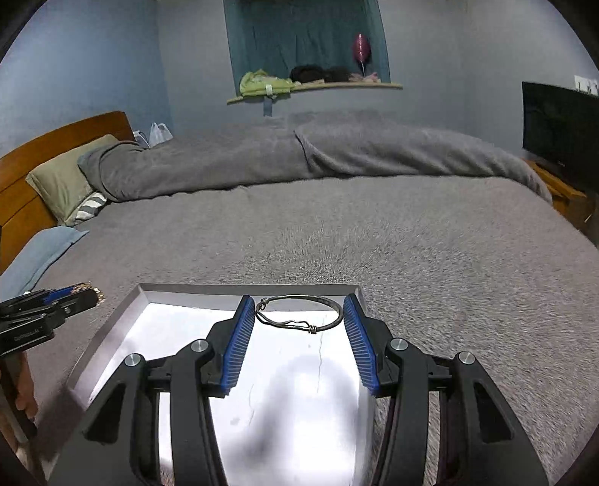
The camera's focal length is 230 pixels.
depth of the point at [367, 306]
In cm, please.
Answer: 23.1 cm.
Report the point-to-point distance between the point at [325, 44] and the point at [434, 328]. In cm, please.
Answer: 286.4 cm.
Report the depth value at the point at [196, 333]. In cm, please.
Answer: 22.8 cm.
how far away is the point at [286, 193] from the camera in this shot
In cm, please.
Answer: 52.9 cm.
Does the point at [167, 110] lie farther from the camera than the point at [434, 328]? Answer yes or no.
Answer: Yes.
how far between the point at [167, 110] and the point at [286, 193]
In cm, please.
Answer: 218.5 cm.
